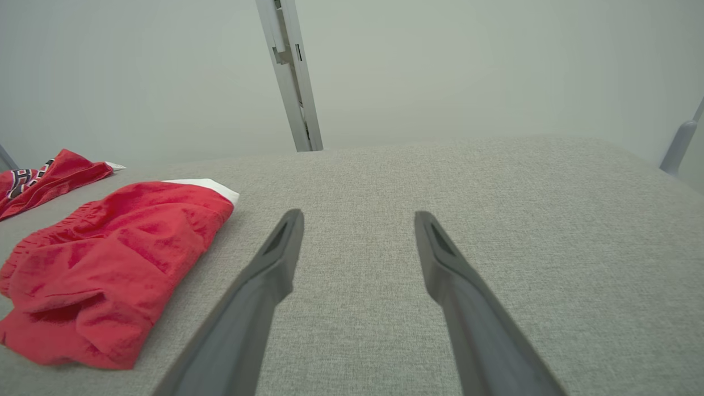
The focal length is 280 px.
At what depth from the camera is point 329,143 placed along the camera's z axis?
770mm

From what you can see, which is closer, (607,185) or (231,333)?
(231,333)

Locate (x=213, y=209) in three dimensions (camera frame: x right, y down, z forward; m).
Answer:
(-0.133, 0.011, 0.266)

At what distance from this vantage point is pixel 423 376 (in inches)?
6.49

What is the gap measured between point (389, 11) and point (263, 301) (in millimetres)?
677

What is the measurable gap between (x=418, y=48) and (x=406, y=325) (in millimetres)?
619

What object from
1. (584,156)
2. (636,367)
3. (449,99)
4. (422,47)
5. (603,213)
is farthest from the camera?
(449,99)

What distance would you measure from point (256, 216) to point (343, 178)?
0.11m

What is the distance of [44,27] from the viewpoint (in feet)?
2.06

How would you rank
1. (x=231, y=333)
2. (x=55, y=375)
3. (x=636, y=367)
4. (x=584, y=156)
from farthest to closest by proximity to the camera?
(x=584, y=156)
(x=55, y=375)
(x=636, y=367)
(x=231, y=333)

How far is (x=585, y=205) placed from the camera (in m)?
0.27

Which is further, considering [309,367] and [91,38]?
[91,38]

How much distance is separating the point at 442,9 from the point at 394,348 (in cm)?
65.9

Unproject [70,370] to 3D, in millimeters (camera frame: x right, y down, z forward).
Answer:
(-208, 128, 191)

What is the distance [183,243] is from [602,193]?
15.76 inches

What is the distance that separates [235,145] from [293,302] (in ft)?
2.23

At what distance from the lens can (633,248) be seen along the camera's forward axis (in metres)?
0.22

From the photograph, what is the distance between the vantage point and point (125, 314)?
185 millimetres

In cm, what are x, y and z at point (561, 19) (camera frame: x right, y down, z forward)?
(44.7, -38.2, 57.4)

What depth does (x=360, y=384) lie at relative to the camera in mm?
166

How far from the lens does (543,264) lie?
0.21 metres

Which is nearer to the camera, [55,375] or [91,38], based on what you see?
[55,375]

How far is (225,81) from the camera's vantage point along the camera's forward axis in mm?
687
